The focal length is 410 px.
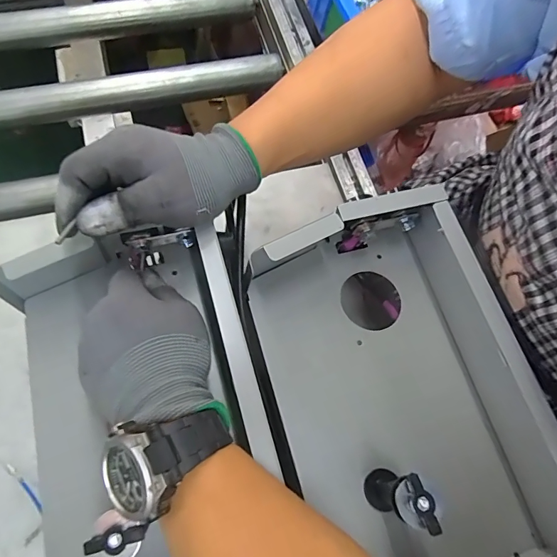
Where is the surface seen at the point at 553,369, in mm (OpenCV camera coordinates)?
(194, 67, 327)

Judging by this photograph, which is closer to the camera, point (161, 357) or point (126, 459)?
point (126, 459)

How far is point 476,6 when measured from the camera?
301mm

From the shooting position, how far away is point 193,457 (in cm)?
20.7

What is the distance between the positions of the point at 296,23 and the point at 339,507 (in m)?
0.633

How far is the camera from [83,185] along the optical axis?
246mm

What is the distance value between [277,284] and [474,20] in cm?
23.8

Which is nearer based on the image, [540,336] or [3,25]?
[540,336]

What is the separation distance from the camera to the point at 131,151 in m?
0.250

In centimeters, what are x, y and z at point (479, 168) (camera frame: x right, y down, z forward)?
(21.9, -12.3, 49.8)

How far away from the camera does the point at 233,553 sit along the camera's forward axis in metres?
0.189

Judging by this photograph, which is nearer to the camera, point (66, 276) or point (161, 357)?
point (161, 357)

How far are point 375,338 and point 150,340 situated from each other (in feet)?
0.660

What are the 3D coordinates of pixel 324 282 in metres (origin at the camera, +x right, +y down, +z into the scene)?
(0.036, 0.004, 0.373)

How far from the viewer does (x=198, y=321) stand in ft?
0.897

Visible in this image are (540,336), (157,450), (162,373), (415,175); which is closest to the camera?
(157,450)

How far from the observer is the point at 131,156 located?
24.9 cm

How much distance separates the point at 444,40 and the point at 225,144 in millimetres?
183

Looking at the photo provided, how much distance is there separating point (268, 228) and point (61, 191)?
27.6 centimetres

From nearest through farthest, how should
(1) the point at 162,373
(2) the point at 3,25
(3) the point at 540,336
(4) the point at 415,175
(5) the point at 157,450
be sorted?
(5) the point at 157,450 < (1) the point at 162,373 < (3) the point at 540,336 < (2) the point at 3,25 < (4) the point at 415,175

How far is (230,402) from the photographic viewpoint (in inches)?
11.00

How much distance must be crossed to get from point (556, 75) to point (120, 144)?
26.3 cm

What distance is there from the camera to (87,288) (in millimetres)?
332
